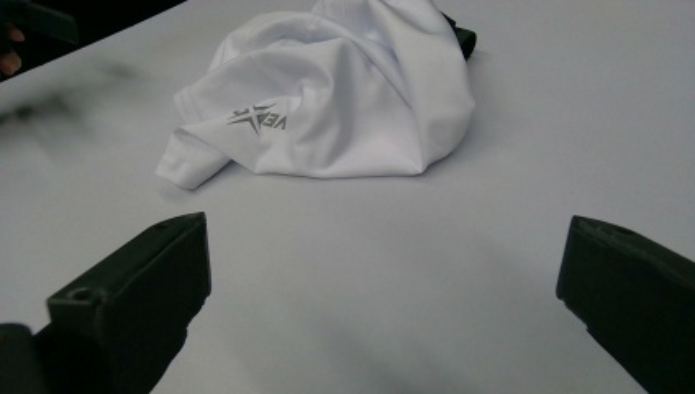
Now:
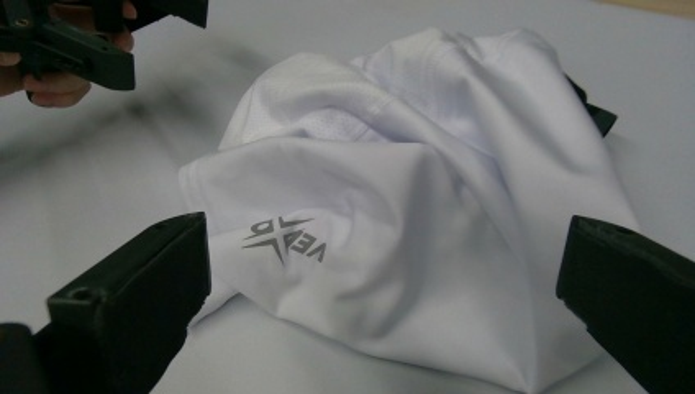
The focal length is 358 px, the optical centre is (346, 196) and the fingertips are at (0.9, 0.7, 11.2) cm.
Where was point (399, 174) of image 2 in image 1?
[329, 56]
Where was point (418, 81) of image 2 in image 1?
[341, 12]
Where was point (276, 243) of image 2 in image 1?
[252, 120]
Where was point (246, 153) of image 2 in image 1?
[226, 67]
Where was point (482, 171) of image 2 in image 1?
[383, 53]
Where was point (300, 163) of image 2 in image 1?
[265, 65]
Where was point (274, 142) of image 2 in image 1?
[246, 55]
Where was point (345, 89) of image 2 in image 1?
[292, 19]
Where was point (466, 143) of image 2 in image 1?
[372, 40]
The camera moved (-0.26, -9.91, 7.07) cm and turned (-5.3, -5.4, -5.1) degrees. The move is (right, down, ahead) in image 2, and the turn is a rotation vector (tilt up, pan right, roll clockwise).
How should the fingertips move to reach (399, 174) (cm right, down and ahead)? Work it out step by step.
In image 1: (329, 56)
Lens distortion: small
With the camera's turn undone = (329, 56) rotated by (5.3, 5.4, 5.1) degrees = (377, 17)
Shift in y = 17 − 174 = -157 px
Pixels from centre = 17 − 196 = -179 px
Depth = (focal length × move down − pixels from centre × move ahead) ÷ shift = (358 × (-9.91) − (-179) × 7.07) ÷ (-157) = (-3547.78 − (-1265.53)) ÷ (-157) = -2282.25 ÷ (-157) = 14.5 cm
Right of the camera = (x − centre x) × depth ÷ focal length = (399 − 346) × 14.5 ÷ 358 = 2.1 cm
Down from the camera = (y − centre y) × depth ÷ focal length = (174 − 196) × 14.5 ÷ 358 = -0.9 cm
From the fingertips = (right, down, depth) − fingertips = (2.1, -0.9, 14.5) − (0.9, 0.7, 11.2) = (1.2, -1.6, 3.3) cm
Between the fingers? no
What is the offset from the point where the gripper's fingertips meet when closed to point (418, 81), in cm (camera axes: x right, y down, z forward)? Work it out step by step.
In image 1: (341, 12)
Lens distortion: small
With the camera's turn undone = (341, 12) rotated by (5.3, 5.4, 5.1) degrees = (394, -31)
Shift in y = -31 − 81 = -112 px
Pixels from centre = -31 − 196 = -227 px
Depth = (focal length × move down − pixels from centre × move ahead) ÷ shift = (358 × (-9.91) − (-227) × 7.07) ÷ (-112) = (-3547.78 − (-1604.89)) ÷ (-112) = -1942.89 ÷ (-112) = 17.3 cm
Right of the camera = (x − centre x) × depth ÷ focal length = (418 − 346) × 17.3 ÷ 358 = 3.5 cm
Down from the camera = (y − centre y) × depth ÷ focal length = (81 − 196) × 17.3 ÷ 358 = -5.6 cm
From the fingertips = (right, down, depth) − fingertips = (3.5, -5.6, 17.3) − (0.9, 0.7, 11.2) = (2.6, -6.3, 6.1) cm
Between the fingers? no
